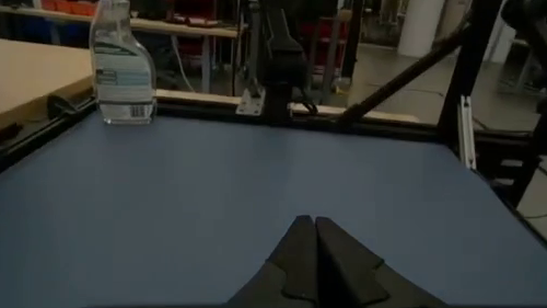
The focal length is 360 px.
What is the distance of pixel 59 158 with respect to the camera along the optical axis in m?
0.557

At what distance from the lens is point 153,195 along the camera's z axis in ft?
1.595

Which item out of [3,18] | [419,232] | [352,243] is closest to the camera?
[352,243]

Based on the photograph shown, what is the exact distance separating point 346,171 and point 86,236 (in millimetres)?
400

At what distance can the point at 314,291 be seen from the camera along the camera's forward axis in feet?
0.205

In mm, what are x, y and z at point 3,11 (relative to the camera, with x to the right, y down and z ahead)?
(-2329, -1226, 3234)

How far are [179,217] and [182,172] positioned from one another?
0.392 feet

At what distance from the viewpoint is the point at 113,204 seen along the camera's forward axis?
0.459 m

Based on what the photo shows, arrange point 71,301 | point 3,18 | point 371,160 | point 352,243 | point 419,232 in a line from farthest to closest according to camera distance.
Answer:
1. point 3,18
2. point 371,160
3. point 419,232
4. point 71,301
5. point 352,243

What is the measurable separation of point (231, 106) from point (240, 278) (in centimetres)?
51.9

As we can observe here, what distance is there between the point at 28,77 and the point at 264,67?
516 mm

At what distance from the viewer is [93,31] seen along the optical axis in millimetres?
640

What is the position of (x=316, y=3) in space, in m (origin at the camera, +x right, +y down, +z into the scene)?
(0.052, -0.178, 0.430)

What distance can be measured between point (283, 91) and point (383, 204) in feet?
1.046

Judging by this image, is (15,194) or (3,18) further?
(3,18)

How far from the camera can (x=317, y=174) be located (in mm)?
586

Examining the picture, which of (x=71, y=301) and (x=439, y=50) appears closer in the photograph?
(x=71, y=301)

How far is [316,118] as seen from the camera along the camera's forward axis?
2.548 ft

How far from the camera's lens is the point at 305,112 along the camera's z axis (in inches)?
31.88

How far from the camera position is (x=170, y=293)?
0.334m

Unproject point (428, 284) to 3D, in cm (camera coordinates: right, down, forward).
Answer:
(17.0, 14.2, 37.1)

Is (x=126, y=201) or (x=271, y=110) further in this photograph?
(x=271, y=110)

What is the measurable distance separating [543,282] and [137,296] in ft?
1.462
